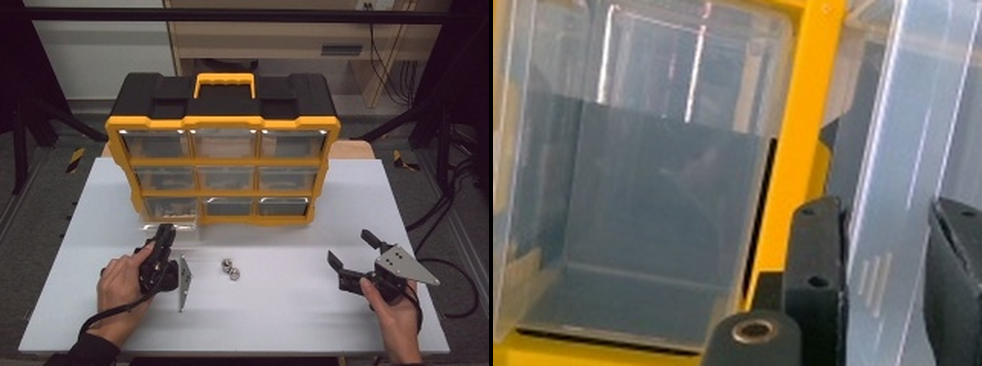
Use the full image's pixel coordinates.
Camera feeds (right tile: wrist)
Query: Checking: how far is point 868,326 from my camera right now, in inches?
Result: It's 3.7 inches away.
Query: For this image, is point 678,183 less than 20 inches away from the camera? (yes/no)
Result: Yes
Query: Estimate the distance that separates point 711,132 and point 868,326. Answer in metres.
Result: That's roughly 0.100 metres.
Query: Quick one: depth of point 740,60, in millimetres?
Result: I'd say 175 millimetres.
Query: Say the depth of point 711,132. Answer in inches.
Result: Roughly 7.1 inches from the viewpoint.
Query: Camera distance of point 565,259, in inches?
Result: That's 7.4 inches.
